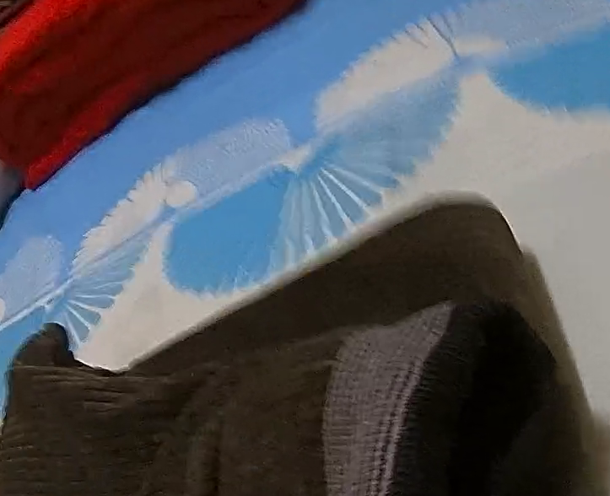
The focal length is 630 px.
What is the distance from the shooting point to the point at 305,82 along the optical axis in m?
0.65

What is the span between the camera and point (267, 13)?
895mm

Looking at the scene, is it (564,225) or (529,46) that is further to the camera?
(529,46)

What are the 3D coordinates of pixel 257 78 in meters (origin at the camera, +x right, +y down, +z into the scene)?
(-0.061, -0.208, 0.750)

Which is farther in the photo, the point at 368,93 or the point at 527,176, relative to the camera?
the point at 368,93

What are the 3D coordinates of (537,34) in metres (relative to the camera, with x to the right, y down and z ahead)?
(0.180, -0.183, 0.472)

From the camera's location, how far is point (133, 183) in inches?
28.55

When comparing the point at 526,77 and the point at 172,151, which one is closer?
the point at 526,77

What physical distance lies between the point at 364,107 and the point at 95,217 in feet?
1.20

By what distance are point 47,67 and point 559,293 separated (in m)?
0.86

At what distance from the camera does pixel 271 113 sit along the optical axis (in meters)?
0.64

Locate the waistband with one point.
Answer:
[380, 426]

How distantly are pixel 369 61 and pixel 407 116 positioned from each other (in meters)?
0.15

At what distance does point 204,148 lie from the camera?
2.193 feet

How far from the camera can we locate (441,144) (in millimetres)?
419

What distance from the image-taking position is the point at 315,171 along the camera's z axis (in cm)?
48.8

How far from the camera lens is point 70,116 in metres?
0.98

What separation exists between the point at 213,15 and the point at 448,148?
598 millimetres
